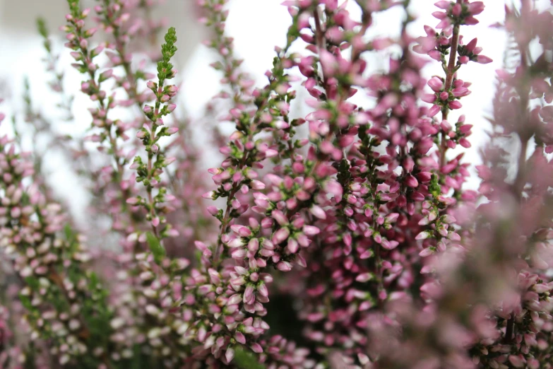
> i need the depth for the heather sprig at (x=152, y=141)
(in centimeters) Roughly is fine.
20cm.
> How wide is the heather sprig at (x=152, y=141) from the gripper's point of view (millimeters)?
11mm.
